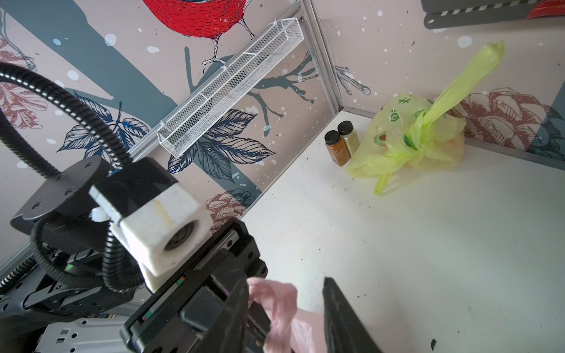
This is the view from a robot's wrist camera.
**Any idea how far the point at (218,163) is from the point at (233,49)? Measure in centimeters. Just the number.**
32.5

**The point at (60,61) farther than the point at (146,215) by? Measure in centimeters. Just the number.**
31.2

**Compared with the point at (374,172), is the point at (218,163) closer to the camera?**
nope

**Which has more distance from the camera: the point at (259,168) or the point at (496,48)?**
point at (259,168)

